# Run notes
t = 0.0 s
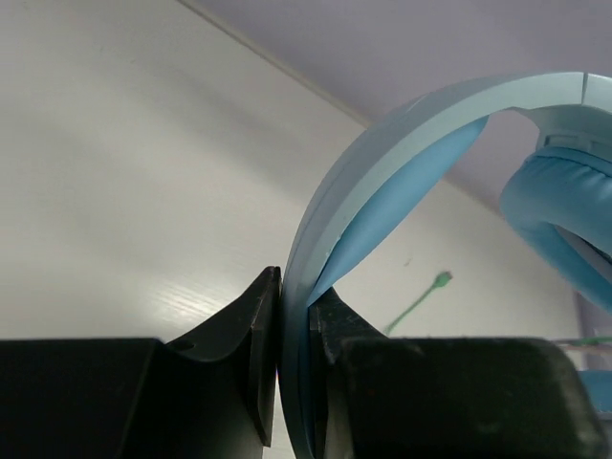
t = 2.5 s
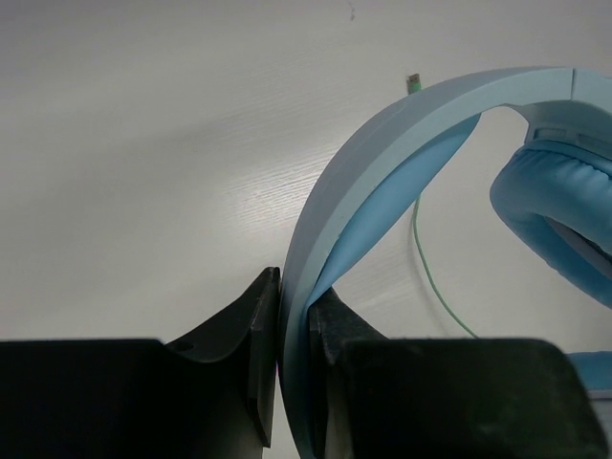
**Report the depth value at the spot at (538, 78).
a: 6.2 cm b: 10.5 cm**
b

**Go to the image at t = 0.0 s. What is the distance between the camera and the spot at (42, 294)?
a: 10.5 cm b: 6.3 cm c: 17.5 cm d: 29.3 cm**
d

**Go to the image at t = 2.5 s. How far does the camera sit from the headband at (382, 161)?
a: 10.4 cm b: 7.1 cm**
a

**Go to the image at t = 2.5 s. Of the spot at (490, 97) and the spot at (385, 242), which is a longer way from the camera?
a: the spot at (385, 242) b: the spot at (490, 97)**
a

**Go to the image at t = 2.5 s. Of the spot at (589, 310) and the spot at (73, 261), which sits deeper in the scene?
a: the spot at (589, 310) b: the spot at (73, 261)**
a

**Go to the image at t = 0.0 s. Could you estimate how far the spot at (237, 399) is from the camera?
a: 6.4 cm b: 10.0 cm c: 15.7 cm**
a

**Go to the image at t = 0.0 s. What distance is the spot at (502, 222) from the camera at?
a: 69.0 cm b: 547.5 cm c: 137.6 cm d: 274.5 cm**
a

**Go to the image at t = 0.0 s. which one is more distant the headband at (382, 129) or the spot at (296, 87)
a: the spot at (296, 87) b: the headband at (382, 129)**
a

